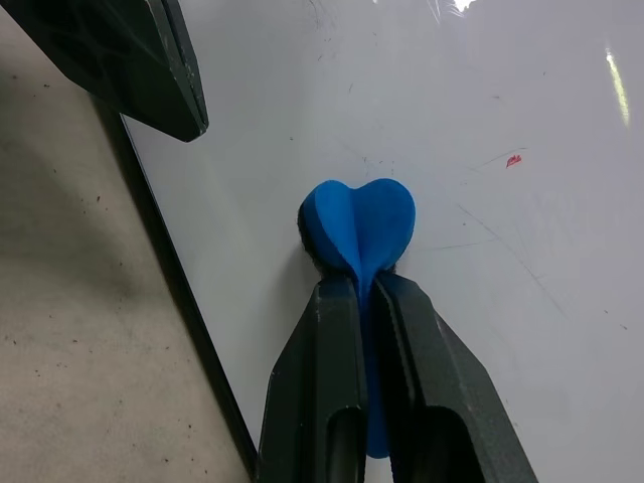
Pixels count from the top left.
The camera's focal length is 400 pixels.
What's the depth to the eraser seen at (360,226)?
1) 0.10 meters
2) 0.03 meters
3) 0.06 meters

1) 0.10 meters

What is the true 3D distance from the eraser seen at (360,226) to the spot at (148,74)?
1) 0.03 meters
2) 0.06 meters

2) 0.06 meters

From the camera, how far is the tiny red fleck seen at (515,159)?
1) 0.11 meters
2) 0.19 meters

1) 0.11 meters

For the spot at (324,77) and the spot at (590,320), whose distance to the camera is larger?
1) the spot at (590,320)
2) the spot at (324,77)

2) the spot at (324,77)

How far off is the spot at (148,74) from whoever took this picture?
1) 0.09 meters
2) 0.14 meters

1) 0.09 meters

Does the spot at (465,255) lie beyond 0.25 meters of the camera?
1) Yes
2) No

2) No

